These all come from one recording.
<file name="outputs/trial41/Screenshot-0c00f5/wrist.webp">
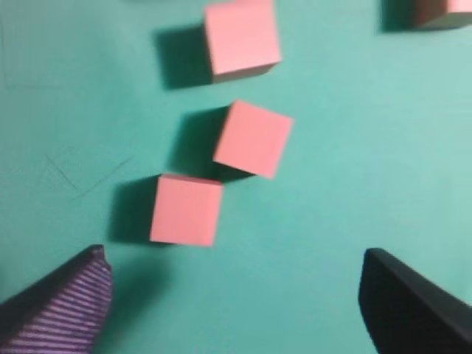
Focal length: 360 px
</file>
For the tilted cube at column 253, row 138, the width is 0.030 meters.
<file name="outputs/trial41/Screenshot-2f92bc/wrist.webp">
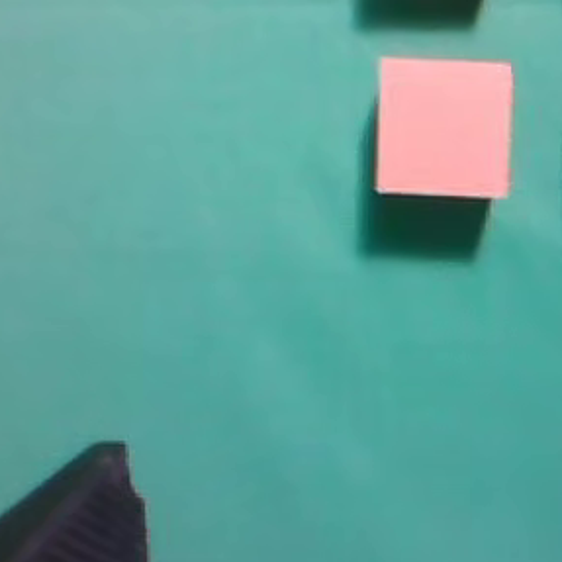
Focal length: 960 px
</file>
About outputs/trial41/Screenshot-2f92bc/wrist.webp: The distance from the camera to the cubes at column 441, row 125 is 0.218 meters.
